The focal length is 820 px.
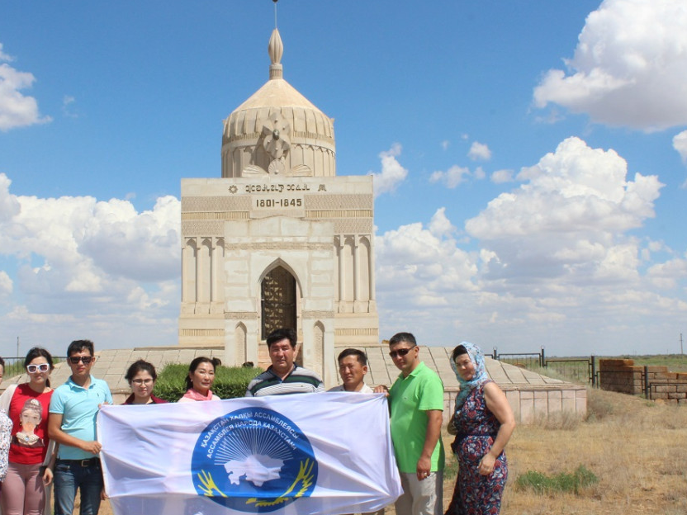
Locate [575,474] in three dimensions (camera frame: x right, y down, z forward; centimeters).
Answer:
(304, 284, 1090)

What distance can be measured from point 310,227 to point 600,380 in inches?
525

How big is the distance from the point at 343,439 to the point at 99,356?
16.2 metres

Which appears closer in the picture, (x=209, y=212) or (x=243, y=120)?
(x=209, y=212)

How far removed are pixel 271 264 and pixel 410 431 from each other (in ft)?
39.5

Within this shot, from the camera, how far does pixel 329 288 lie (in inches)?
692

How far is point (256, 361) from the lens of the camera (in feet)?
58.0

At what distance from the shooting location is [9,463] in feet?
18.7

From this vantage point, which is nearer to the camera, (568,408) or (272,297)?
(568,408)

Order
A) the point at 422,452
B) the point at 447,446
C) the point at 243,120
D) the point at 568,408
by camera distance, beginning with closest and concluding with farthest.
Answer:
the point at 422,452, the point at 447,446, the point at 568,408, the point at 243,120

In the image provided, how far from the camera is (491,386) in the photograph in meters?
5.78

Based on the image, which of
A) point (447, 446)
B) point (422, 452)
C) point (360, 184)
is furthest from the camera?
point (360, 184)

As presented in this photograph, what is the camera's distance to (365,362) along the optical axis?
20.7 feet

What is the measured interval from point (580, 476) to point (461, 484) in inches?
214

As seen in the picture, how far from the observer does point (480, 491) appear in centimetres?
584

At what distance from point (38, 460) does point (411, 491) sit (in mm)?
2687

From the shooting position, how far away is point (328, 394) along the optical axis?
6139 millimetres

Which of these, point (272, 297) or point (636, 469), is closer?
point (636, 469)

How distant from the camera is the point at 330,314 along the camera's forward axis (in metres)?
17.5

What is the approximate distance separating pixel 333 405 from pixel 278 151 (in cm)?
2169

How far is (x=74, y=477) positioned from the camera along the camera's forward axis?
5876 mm

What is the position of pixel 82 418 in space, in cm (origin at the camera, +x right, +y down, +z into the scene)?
(-188, 116, 585)

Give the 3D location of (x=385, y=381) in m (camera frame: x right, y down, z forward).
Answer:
(0.96, 2.88, 19.10)
